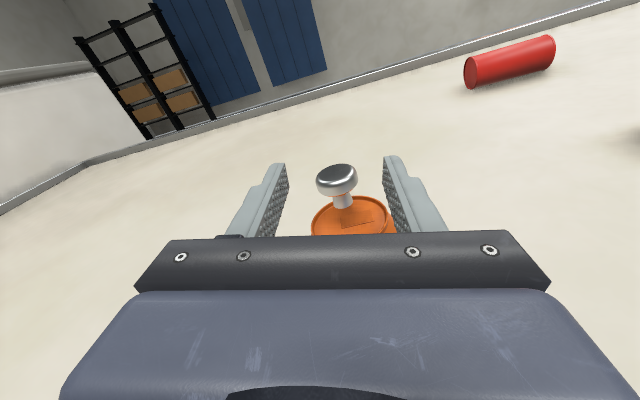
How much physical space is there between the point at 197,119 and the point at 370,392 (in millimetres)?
7877

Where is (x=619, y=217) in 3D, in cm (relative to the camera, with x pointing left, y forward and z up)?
(-23.1, 18.6, -1.3)

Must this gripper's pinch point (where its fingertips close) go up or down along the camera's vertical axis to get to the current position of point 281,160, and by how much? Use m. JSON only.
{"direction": "up", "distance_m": 0.060}

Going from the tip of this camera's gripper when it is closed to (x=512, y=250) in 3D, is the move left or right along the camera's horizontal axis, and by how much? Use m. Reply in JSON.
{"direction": "right", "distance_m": 0.043}

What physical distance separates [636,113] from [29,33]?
804.4 cm

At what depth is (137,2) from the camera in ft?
17.447

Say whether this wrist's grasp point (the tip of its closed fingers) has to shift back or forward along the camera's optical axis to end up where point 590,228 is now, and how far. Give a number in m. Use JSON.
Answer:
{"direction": "forward", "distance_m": 0.023}

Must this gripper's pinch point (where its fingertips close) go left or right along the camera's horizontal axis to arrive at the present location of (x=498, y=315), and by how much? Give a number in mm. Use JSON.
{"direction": "right", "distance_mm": 29}

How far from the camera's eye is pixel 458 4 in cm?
504.3

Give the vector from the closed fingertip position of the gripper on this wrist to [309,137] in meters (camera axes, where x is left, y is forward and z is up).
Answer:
(0.033, 0.383, 0.123)

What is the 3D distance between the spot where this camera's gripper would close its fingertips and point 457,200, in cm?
16.1

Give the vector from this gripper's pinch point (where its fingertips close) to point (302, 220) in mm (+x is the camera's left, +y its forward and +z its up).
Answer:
(31, 138, -44)

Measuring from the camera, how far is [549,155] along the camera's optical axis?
0.874 feet

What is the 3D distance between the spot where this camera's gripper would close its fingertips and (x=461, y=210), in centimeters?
15.3

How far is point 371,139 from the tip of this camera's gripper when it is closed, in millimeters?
303

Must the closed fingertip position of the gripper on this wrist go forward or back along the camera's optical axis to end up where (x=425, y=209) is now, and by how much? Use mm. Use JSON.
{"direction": "back", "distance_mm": 59}

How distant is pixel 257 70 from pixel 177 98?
6.455 ft

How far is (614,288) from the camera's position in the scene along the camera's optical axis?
0.493ft

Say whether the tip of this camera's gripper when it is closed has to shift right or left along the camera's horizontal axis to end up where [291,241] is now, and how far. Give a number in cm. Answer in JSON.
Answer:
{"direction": "left", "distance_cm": 1.9}

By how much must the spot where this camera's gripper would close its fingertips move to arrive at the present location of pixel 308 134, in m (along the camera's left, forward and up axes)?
(0.036, 0.402, 0.135)
